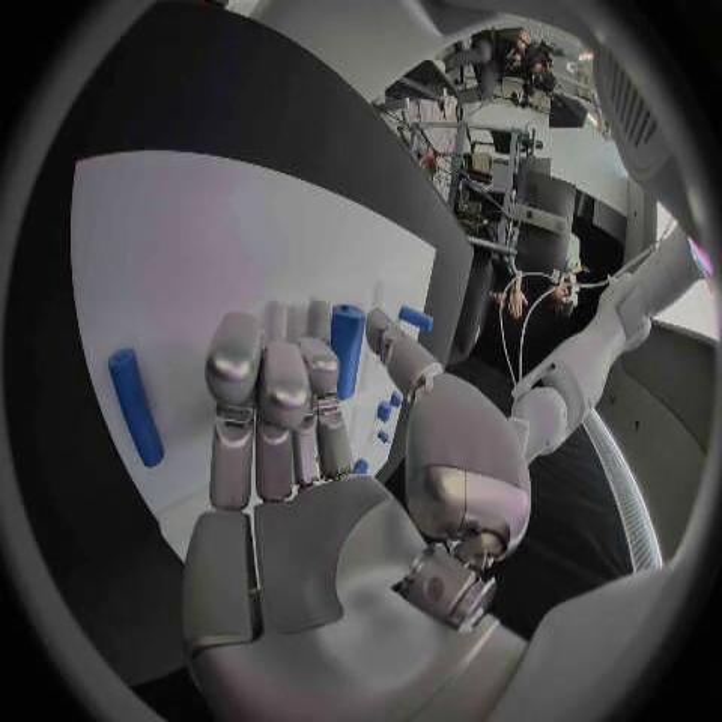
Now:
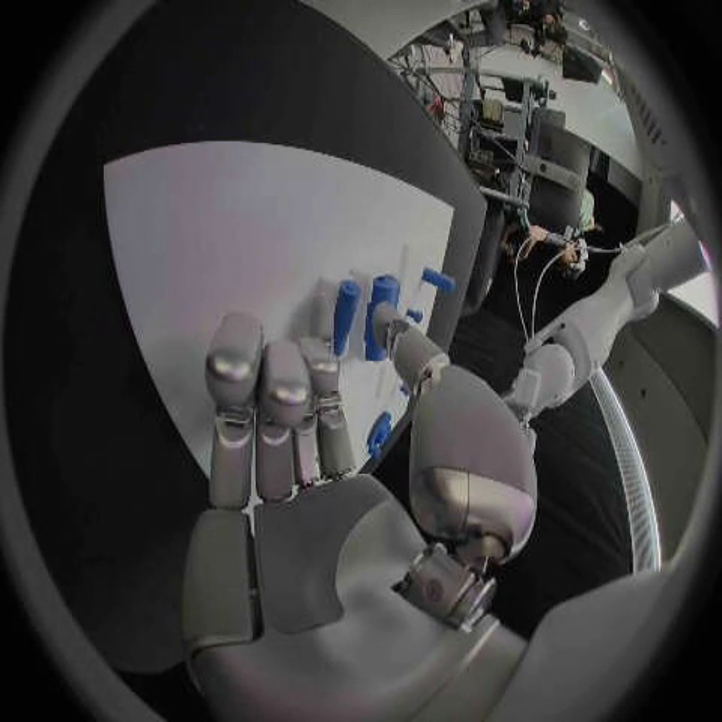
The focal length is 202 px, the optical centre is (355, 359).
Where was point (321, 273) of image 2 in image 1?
[279, 297]
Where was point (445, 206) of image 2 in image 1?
[428, 247]
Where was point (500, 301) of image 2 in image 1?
[487, 352]
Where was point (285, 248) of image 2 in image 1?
[237, 266]
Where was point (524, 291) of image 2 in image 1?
[510, 340]
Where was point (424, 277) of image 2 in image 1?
[402, 316]
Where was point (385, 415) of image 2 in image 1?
[363, 464]
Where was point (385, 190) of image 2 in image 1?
[357, 218]
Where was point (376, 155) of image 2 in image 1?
[348, 181]
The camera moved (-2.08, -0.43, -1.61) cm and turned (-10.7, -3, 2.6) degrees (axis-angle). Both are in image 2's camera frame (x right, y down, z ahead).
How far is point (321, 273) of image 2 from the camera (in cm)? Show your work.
Same point in image 1: (279, 297)
Lens distortion: too large to triangulate
Depth ~ 13.1 cm
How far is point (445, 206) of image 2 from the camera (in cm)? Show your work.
Same point in image 1: (428, 247)
Lens distortion: too large to triangulate
Depth ~ 24.9 cm
